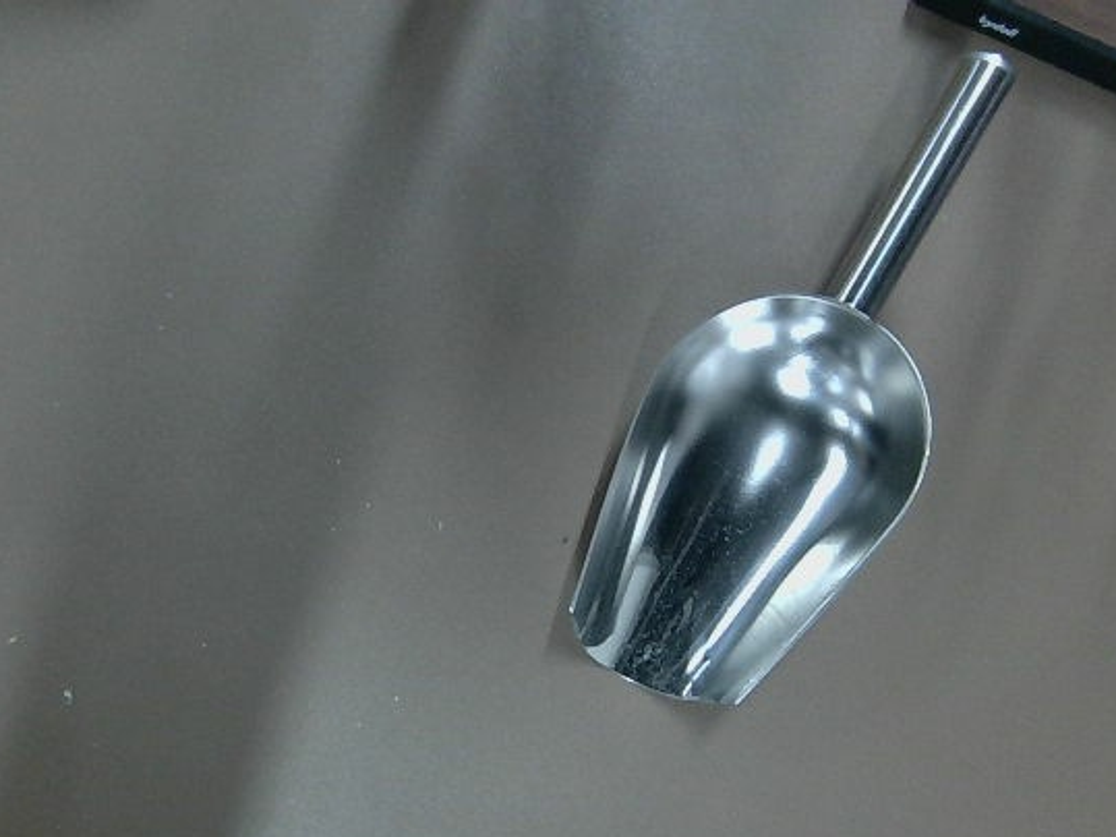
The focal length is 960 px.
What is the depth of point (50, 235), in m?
0.335
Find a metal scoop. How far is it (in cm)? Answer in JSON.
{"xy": [771, 460], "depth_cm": 32.9}
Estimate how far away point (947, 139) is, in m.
0.313
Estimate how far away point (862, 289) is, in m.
0.317
